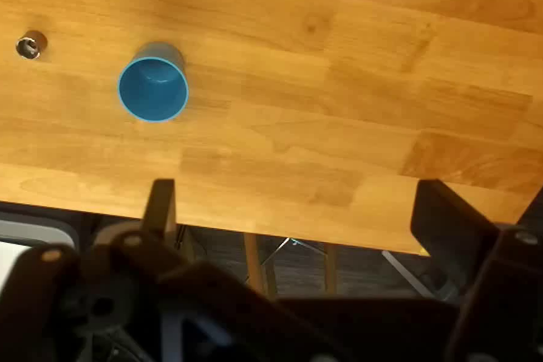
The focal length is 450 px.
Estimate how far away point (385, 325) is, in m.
0.087
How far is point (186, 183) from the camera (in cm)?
65.4
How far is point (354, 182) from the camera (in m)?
0.650
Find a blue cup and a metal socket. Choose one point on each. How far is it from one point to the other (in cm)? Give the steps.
Blue cup: at (153, 89), depth: about 53.5 cm
Metal socket: at (31, 44), depth: about 52.6 cm
Difference in the image plane: about 15.1 cm
Depth difference = 53.5 - 52.6 = 0.9 cm
Distance = sqrt(difference in the image plane^2 + depth difference^2) = sqrt(15.1^2 + 0.9^2) = 15.1 cm
